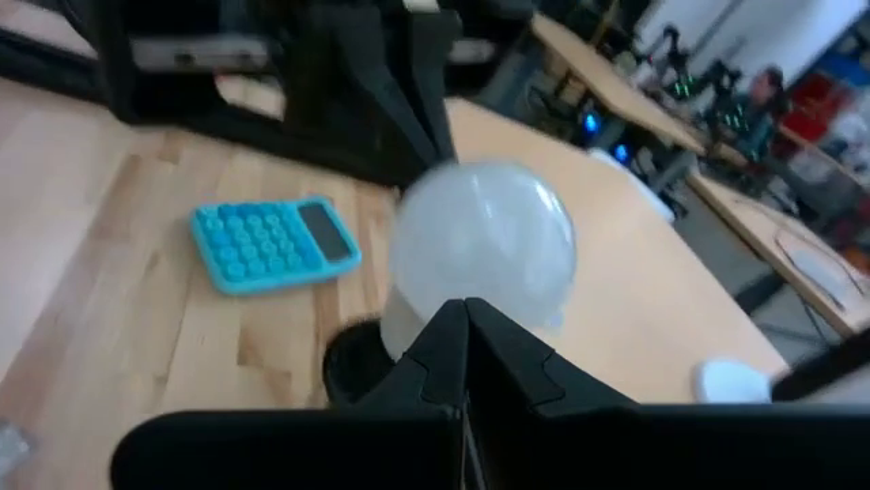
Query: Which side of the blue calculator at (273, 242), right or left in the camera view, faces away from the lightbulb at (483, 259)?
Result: left
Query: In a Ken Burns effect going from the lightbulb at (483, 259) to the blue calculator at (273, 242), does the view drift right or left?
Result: left
